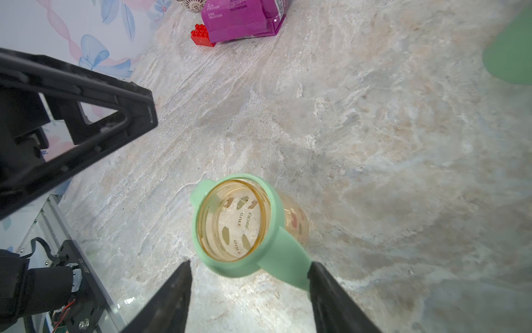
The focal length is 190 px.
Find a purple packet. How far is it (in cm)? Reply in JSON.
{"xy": [233, 19], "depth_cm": 30.8}
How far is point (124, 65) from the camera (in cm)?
56.8
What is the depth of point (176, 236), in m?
0.274
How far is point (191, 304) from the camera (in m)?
0.231
